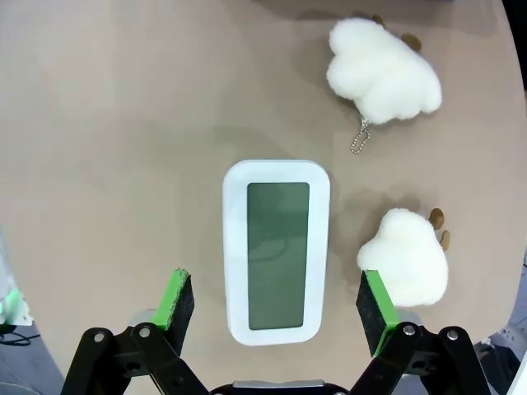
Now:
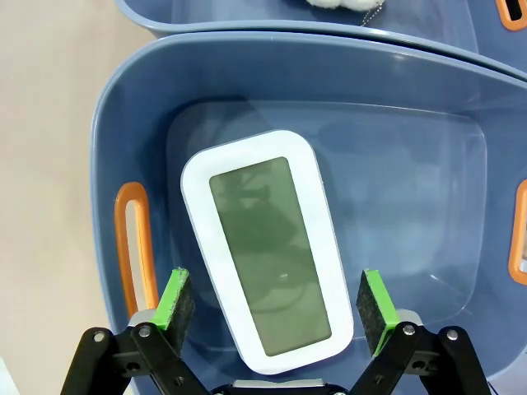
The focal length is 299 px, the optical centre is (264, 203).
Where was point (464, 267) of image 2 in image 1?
out of view
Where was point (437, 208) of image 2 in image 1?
out of view
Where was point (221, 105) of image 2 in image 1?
out of view
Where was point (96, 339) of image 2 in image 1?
on the gripper
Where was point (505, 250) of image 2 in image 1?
out of view
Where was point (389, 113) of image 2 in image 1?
out of view
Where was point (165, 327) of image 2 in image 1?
on the gripper
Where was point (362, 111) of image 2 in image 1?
out of view
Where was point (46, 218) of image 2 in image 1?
out of view
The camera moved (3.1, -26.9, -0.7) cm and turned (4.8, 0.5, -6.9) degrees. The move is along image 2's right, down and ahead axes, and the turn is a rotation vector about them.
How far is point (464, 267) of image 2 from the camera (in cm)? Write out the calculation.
Same point in image 1: out of view, so can't triangulate
Estimated depth ≈ 22.0 cm
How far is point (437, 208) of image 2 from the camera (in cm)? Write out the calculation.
Same point in image 1: out of view, so can't triangulate
Estimated depth ≈ 21.3 cm
